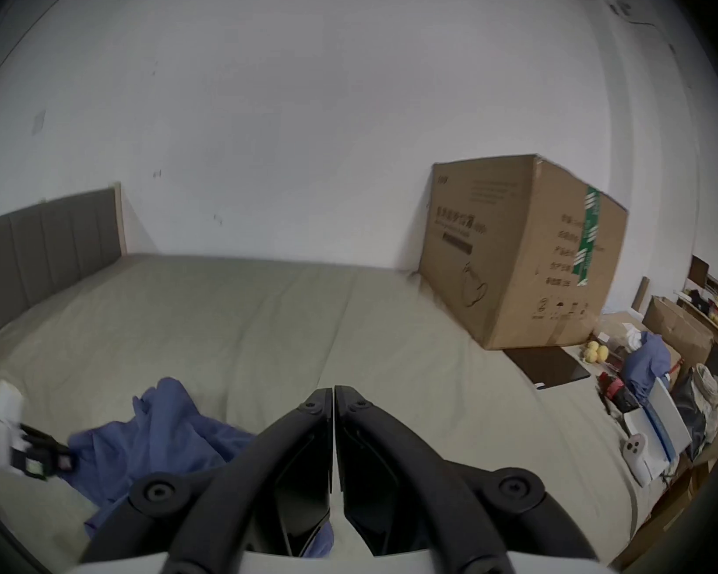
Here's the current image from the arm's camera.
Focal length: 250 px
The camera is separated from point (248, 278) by 80.3 centimeters.
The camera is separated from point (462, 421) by 37.5 centimeters.
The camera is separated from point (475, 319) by 66.0 centimeters.
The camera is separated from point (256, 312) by 61.1 centimeters.
